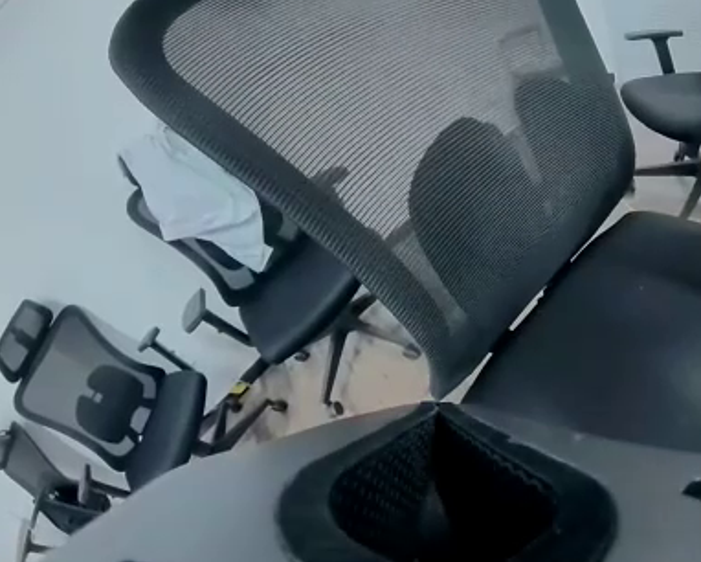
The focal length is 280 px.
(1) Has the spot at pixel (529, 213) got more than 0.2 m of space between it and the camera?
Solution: Yes
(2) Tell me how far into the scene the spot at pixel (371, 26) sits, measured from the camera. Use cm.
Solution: The camera is 20 cm from the spot at pixel (371, 26).
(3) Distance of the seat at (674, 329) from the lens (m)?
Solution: The seat at (674, 329) sits about 0.19 m away.
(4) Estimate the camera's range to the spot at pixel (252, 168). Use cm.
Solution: 21 cm.
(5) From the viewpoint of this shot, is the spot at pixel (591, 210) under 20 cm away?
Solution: No
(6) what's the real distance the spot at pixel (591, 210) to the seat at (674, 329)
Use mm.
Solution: That's roughly 201 mm.
